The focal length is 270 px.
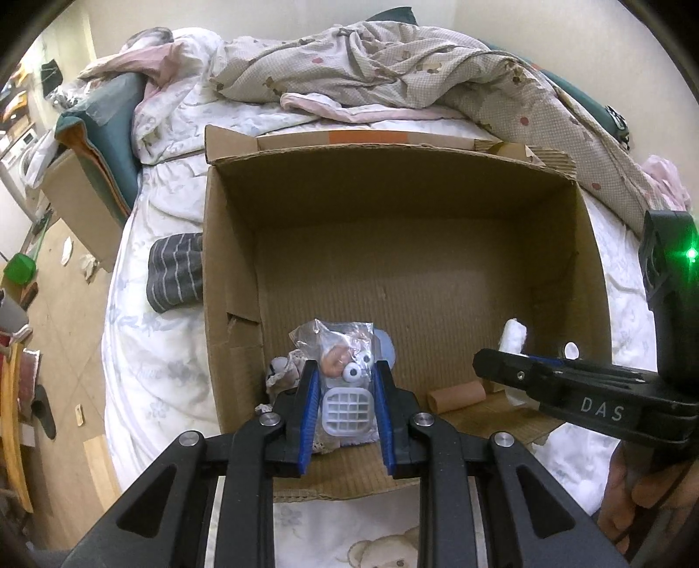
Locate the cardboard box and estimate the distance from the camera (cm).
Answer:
(393,209), 21.6 cm

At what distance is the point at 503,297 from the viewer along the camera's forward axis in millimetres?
237

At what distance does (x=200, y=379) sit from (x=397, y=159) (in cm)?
23.5

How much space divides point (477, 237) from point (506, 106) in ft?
1.634

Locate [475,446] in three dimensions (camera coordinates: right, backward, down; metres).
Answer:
(0.041, -0.069, 0.047)

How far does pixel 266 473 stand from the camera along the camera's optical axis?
0.200 feet

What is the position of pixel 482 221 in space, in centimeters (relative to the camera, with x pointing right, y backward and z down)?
(14.1, -24.8, -7.9)

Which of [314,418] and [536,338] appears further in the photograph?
[536,338]

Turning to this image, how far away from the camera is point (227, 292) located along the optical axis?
14.0 cm

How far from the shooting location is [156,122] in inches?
12.74

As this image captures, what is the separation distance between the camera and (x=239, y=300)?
162mm

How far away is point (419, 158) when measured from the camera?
0.145 metres

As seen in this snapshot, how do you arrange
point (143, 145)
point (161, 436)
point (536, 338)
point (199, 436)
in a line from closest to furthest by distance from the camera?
point (199, 436)
point (161, 436)
point (536, 338)
point (143, 145)

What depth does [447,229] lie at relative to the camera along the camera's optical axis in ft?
0.793

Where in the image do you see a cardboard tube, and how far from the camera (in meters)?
(457, 393), 0.205 meters

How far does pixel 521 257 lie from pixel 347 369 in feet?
0.798

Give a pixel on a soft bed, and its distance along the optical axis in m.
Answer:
[148, 349], 0.215 m

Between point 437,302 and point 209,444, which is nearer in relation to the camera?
point 209,444

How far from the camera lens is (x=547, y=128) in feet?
1.259

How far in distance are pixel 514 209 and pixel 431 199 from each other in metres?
0.100
